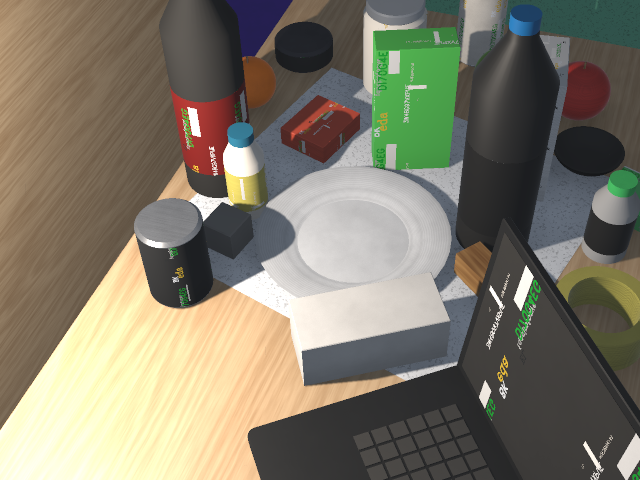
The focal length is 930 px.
Query: The block at (x=228, y=230) — depth, in inches?
Result: 42.5 inches, roughly.
Query: The block at (x=228, y=230) to the can at (x=303, y=47), how far, in inches?
Result: roughly 14.6 inches
Query: Determine whether the box at (x=320, y=128) or the bottle at (x=507, y=132) is closer to the camera.
Result: The bottle is nearer.
Query: Quick one: depth of point (x=255, y=106), in inches?
Result: I'd estimate 50.0 inches.
Query: What's the camera's distance to the can at (x=303, y=47), in inches?
Result: About 52.2 inches from the camera.
Query: please estimate depth for point (x=218, y=235)
Measure in inches.
Result: Depth: 42.7 inches.
Query: If you measured straight from the bottle at (x=507, y=132) to the box at (x=320, y=128) with a ruler, what would you get, in inches?
Result: Roughly 13.1 inches in a straight line.
Query: What's the distance to point (x=42, y=201) from the camera position, in inches?
Result: Its depth is about 53.2 inches.
